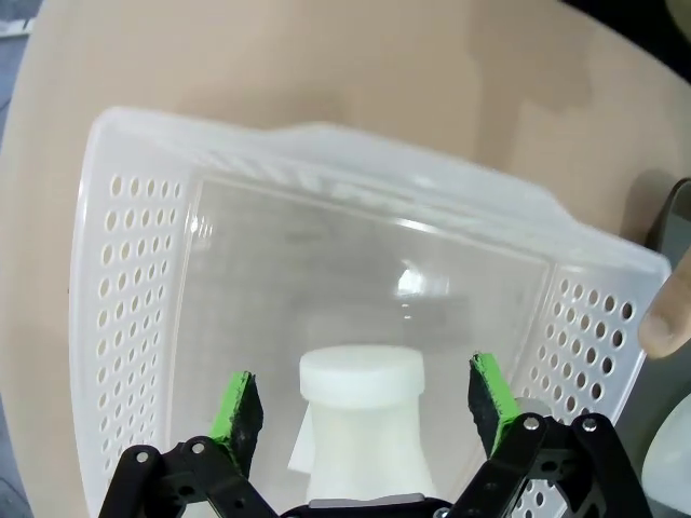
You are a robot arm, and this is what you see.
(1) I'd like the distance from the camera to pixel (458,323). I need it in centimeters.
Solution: around 19.2 cm
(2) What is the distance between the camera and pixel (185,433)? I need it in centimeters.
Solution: around 19.7 cm
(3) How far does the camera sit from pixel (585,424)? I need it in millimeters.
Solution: around 89 mm
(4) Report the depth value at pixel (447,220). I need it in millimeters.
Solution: around 175 mm
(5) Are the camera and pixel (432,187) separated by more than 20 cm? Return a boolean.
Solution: false
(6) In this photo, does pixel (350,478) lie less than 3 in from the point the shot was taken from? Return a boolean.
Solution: false
